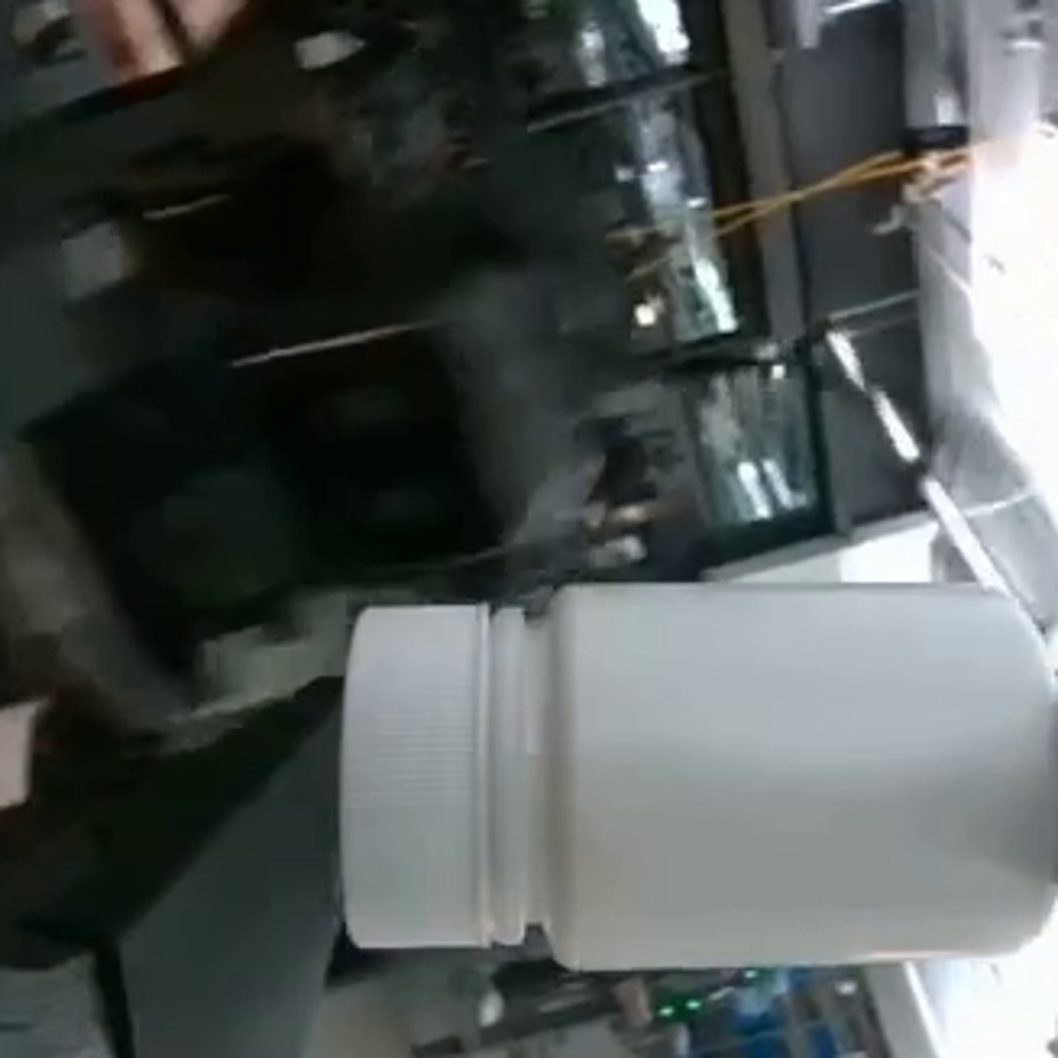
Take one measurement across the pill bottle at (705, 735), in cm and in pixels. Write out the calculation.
True size ≈ 3.8 cm
Opposite edges: (705, 584), (705, 965)
Size in pixels = 965 - 584 = 381 px
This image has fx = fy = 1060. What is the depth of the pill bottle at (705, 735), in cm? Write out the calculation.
Distance from the camera = focal length · true size / size in pixels = 1060 · 3.8 / 381 = 10.6 cm
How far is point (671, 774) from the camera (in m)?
0.097
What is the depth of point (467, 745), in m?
0.098
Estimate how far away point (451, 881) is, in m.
0.097
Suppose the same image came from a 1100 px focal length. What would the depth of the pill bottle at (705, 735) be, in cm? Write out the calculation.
Distance from the camera = focal length · true size / size in pixels = 1100 · 3.8 / 381 = 11.0 cm
